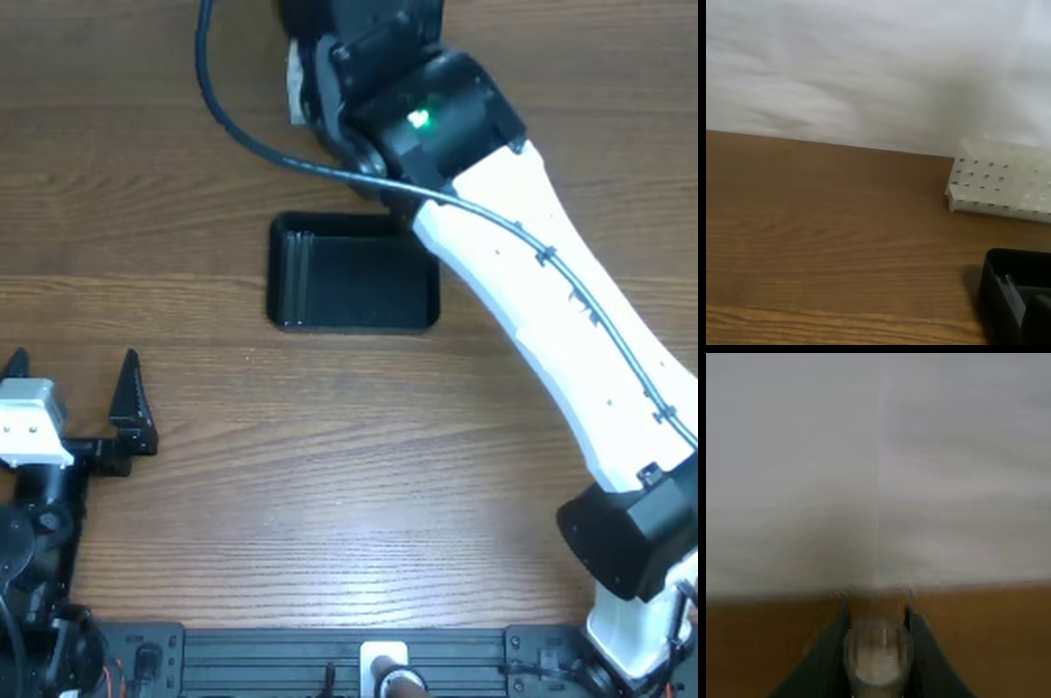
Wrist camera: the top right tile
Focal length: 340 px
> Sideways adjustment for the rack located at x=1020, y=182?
Right 21.6 centimetres.
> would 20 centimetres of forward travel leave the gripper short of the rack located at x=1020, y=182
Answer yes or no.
Yes.
